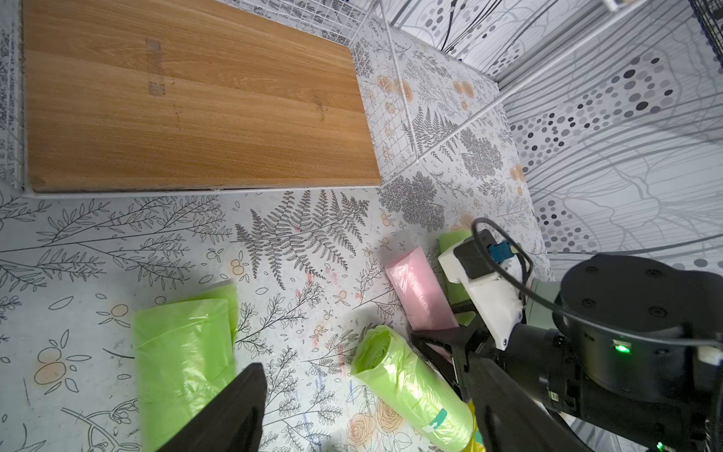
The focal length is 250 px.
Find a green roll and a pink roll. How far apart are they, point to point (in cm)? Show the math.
Green roll: pixel (388, 366), depth ≈ 23.4 cm
Pink roll: pixel (410, 274), depth ≈ 29.1 cm
Gap across the image ≈ 7.6 cm
Depth gap = 29.1 − 23.4 = 5.7 cm
Distance = √(gap across the image² + depth gap²) = √(7.6² + 5.7²) = 9.5 cm
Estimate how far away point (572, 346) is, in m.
0.17
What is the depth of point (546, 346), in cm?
20.8
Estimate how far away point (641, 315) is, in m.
0.13
